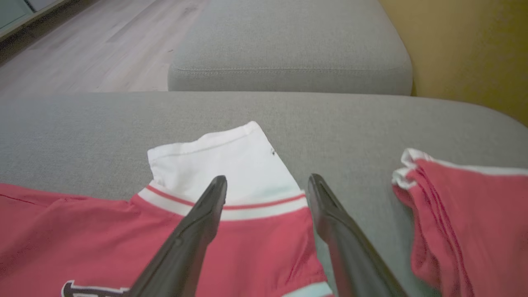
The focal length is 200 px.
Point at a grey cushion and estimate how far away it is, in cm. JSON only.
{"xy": [290, 45], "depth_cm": 42.2}
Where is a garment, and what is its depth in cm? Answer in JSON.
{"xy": [81, 242], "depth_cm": 17.5}
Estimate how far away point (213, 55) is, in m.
0.435
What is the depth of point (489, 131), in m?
0.255
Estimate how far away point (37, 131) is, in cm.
28.4
